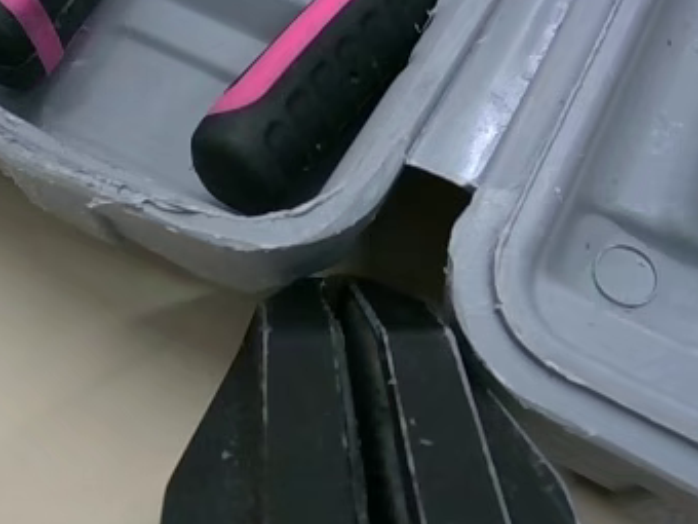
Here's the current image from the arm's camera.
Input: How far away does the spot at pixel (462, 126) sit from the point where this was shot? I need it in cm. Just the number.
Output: 8.6
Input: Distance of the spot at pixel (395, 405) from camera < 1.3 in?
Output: nope
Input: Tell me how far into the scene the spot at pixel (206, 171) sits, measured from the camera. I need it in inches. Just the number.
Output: 3.5
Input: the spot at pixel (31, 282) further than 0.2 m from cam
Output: nope
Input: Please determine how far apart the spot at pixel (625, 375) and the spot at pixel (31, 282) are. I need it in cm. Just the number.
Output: 7.0
